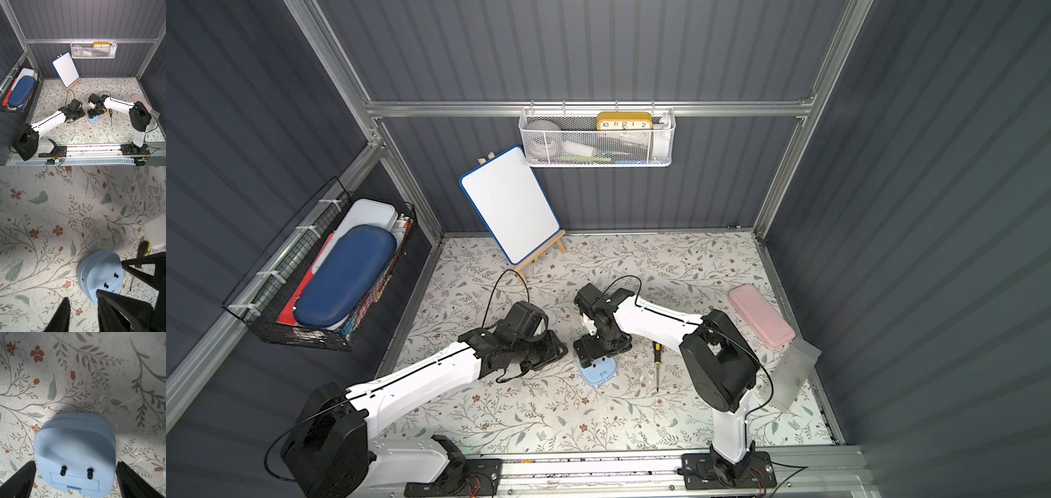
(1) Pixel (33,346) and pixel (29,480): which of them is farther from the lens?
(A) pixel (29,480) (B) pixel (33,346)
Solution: B
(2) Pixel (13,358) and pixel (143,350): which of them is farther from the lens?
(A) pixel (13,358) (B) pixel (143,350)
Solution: A
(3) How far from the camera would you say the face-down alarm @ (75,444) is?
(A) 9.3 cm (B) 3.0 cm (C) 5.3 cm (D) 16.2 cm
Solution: A
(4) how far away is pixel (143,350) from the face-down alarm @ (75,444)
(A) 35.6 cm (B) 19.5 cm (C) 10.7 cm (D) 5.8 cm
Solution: C
